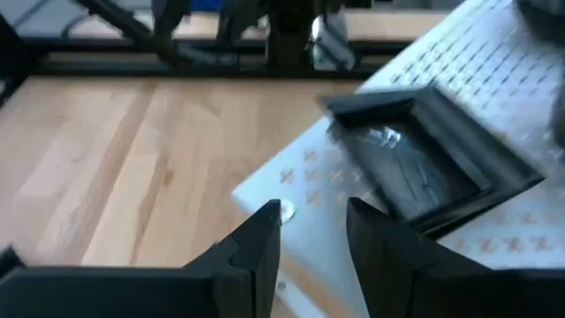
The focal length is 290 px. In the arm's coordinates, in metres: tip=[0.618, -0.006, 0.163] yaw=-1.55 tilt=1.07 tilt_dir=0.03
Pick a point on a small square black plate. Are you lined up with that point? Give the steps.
Small square black plate: at (442, 170)
Spot straight below the gripper: (310, 215)
Offset right in the image ~ 0.056 m
Offset up in the image ~ 0.017 m
Image right, in the arm's axes = (cos(yaw), sin(yaw)) = (cos(-1.55), sin(-1.55)) = (0.021, -1.000)
Image up, in the arm's axes = (-sin(yaw), cos(yaw)) = (1.000, 0.021)
Move = offset right * image right + offset up * image up = 0.056 * (0.021, -1.000) + 0.017 * (1.000, 0.021) = (0.018, -0.056) m
Goal = tip + move = (0.618, -0.006) + (0.018, -0.056) = (0.636, -0.062) m
Distance to move = sqrt(0.018**2 + (-0.056)**2) = 0.059 m
Lined up (within 0.02 m)? 0.059 >= 0.02, so no
